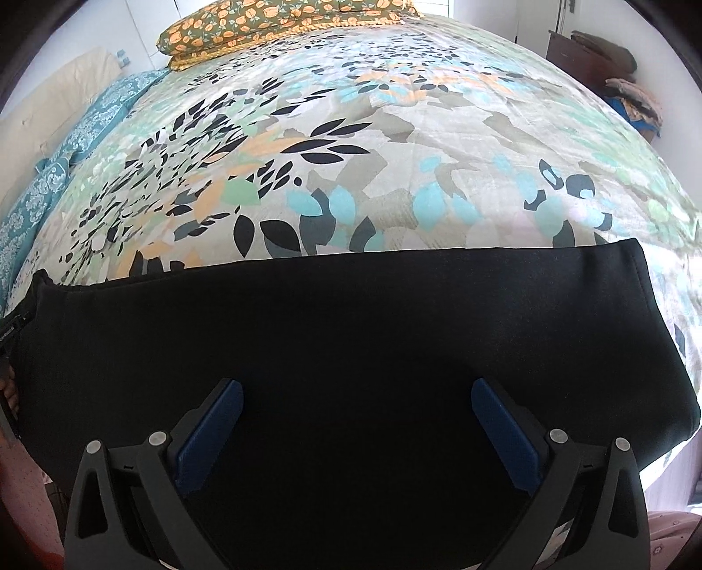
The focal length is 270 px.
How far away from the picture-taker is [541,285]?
11.5 centimetres

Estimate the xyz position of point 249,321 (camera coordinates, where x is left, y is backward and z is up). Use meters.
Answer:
(0.052, -0.126, -0.010)

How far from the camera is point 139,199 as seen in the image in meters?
0.225

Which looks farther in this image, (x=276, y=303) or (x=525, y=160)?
(x=525, y=160)

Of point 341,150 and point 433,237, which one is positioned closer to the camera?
point 433,237

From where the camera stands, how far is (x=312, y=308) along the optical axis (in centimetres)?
12.5

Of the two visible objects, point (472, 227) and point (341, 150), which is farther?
point (341, 150)

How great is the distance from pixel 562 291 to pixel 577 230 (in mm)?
63

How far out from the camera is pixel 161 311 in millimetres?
136

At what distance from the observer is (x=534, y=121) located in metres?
0.202

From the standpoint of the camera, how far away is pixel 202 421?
0.075 meters

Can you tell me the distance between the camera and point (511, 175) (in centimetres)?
15.9

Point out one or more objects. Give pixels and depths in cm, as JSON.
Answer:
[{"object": "pants", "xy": [351, 316], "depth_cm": 12.1}]

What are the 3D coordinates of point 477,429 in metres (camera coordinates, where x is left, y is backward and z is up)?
(-0.052, -0.098, -0.054)

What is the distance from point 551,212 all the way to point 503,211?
41mm

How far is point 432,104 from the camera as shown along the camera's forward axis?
0.220 metres

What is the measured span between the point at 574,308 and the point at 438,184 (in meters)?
0.112

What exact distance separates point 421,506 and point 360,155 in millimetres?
220
